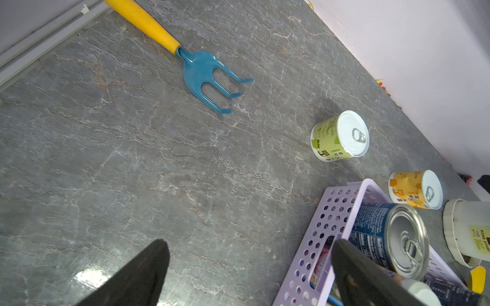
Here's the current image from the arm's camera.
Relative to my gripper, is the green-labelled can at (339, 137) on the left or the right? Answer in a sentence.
Relative to the gripper, the green-labelled can at (339, 137) is on the right.
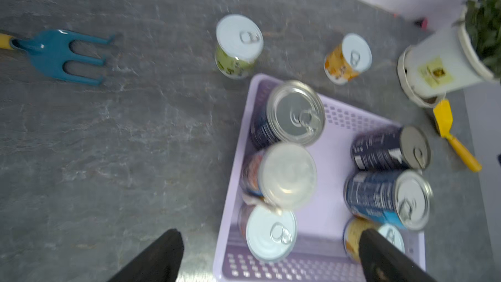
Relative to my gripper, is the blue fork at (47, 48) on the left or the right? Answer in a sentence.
Relative to the gripper, the blue fork at (47, 48) is on the left.
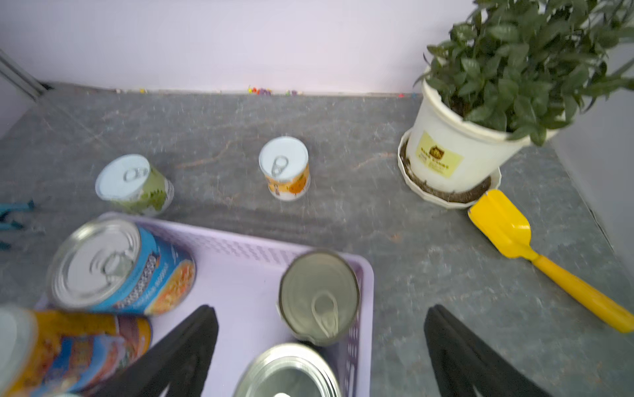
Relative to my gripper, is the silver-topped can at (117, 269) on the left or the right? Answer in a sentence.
Relative to the gripper, the silver-topped can at (117, 269) is on the left.
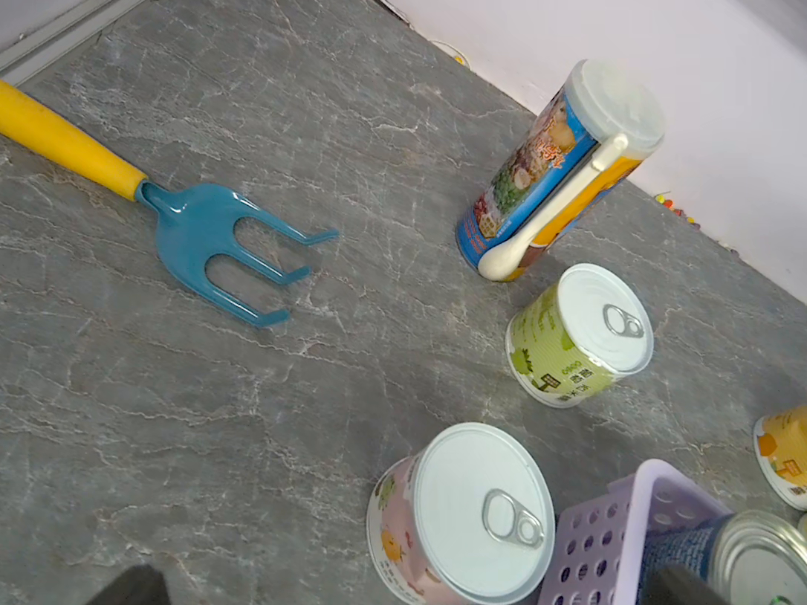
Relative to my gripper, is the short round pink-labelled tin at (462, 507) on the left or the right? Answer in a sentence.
Relative to the gripper, the short round pink-labelled tin at (462, 507) is on the right.
